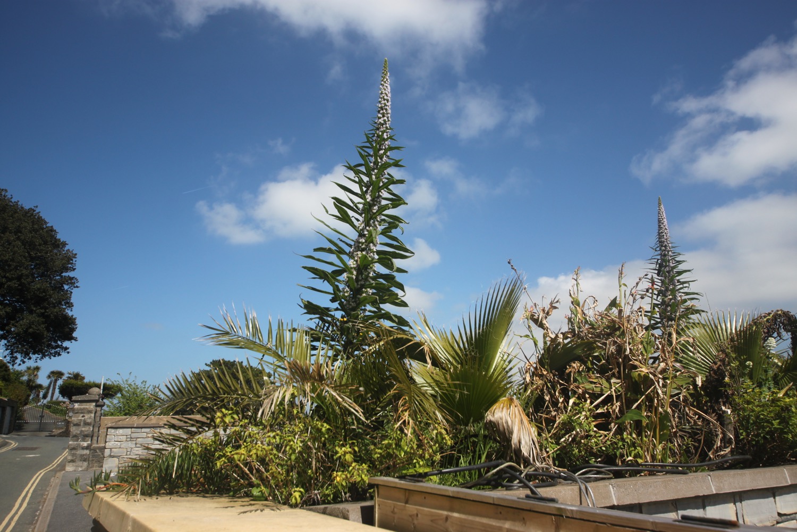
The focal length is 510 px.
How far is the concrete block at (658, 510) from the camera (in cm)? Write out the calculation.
Endpoints: (642, 506), (679, 512)
Actual size ≈ 25.5 cm
Size in the image = √((679 - 642)² + (512 - 506)²) = 37 px
Distance from the camera = focal length × actual size / size in the image = 510 × 25.5 / 37 = 351.5 cm
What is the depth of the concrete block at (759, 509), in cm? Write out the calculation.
Endpoints: (741, 507), (776, 507)
Actual size ≈ 27.3 cm
Size in the image = 776 - 741 = 35 px
Distance from the camera = focal length × actual size / size in the image = 510 × 27.3 / 35 = 397.8 cm
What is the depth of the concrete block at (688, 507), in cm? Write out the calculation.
Endpoints: (676, 506), (703, 506)
Actual size ≈ 18.9 cm
Size in the image = 703 - 676 = 27 px
Distance from the camera = focal length × actual size / size in the image = 510 × 18.9 / 27 = 357.0 cm
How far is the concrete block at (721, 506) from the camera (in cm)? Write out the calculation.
Endpoints: (704, 515), (742, 515)
Actual size ≈ 27.8 cm
Size in the image = 742 - 704 = 38 px
Distance from the camera = focal length × actual size / size in the image = 510 × 27.8 / 38 = 373.1 cm
